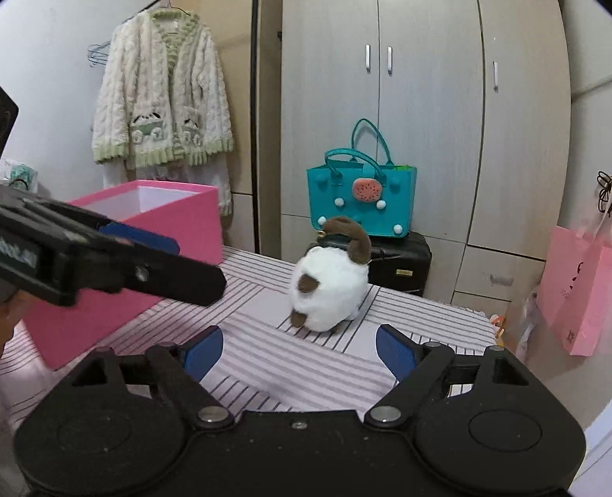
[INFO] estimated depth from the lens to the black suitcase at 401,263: 79.0cm
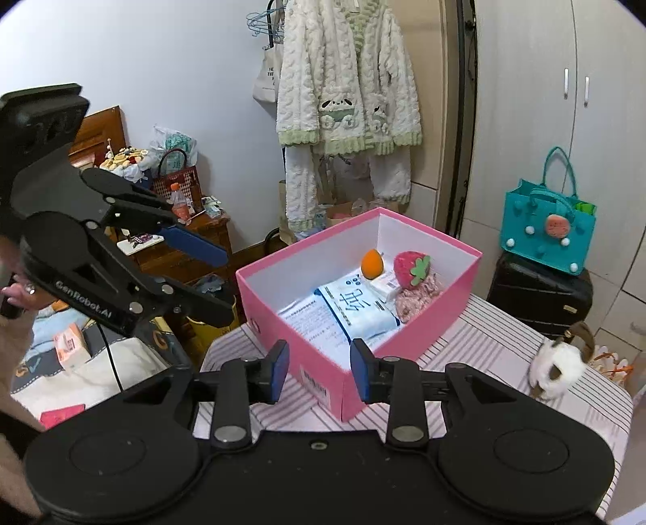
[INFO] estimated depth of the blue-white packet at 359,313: 44.3cm
